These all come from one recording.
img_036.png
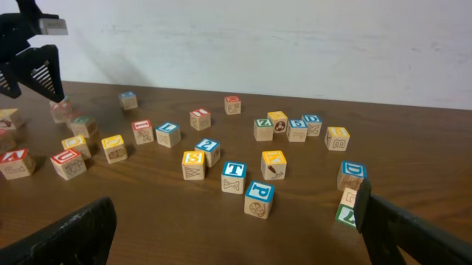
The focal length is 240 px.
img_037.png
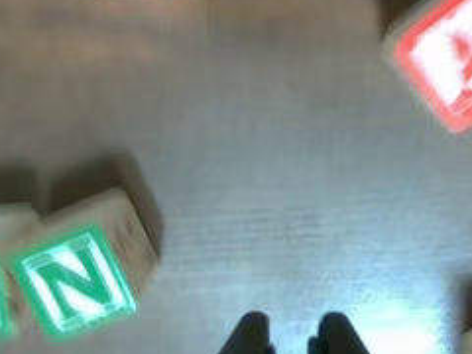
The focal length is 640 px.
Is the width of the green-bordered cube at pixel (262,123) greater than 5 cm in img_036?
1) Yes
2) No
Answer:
2
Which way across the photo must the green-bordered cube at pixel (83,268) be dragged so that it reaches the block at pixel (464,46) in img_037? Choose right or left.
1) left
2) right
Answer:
2
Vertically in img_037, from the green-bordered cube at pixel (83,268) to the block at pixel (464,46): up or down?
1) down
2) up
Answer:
2
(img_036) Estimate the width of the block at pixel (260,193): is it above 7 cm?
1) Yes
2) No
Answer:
2
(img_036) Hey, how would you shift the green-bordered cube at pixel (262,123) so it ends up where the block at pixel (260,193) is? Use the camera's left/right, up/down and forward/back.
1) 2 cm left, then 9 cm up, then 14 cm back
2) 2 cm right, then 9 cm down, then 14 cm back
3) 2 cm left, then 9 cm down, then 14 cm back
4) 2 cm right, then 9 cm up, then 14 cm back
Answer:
3
